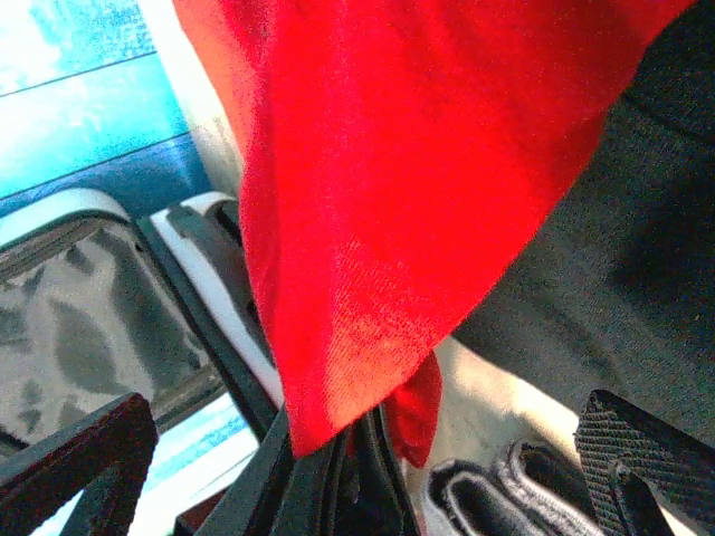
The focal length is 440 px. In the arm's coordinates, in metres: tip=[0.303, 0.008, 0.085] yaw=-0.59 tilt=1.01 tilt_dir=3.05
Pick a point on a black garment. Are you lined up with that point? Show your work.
Black garment: pixel (604, 306)
Where the gripper would land, going straight down: (568, 266)
Error right in the picture ≈ 0.013 m
Error up in the picture ≈ -0.006 m
Picture right, in the arm's axes = (cos(yaw), sin(yaw)) = (cos(-0.59), sin(-0.59)) = (0.831, -0.556)
Picture up, in the arm's axes = (-sin(yaw), cos(yaw)) = (0.556, 0.831)
Move = error right × picture right + error up × picture up = 0.013 × (0.831, -0.556) + (-0.006) × (0.556, 0.831) = (0.007, -0.012) m
Goal = tip + move = (0.303, 0.008) + (0.007, -0.012) = (0.310, -0.004) m
Distance to move = √(0.007² + (-0.012)²) = 0.014 m
Lined up (within 0.02 m)? 0.014 < 0.02, so yes
